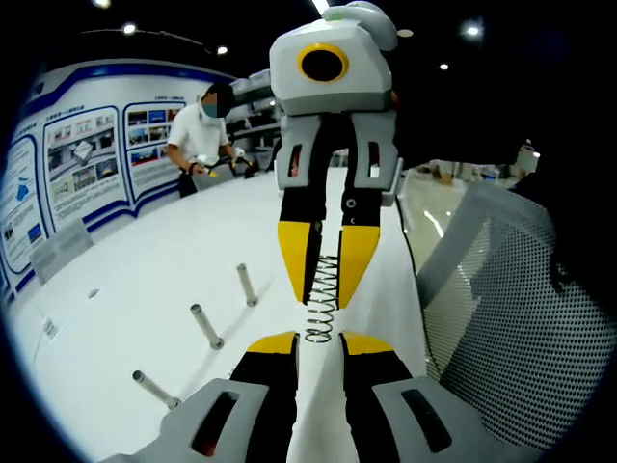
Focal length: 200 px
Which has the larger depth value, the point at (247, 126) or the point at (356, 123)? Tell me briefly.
The point at (247, 126).
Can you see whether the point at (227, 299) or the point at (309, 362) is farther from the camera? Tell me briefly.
I think the point at (227, 299).
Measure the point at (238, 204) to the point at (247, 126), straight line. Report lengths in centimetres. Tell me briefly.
About 176.9cm.
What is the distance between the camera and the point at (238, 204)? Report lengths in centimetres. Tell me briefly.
It's roughly 74.3cm from the lens.
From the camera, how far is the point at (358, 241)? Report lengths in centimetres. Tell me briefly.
Around 10.5cm.
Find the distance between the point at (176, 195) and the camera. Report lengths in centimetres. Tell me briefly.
Maybe 205.7cm.
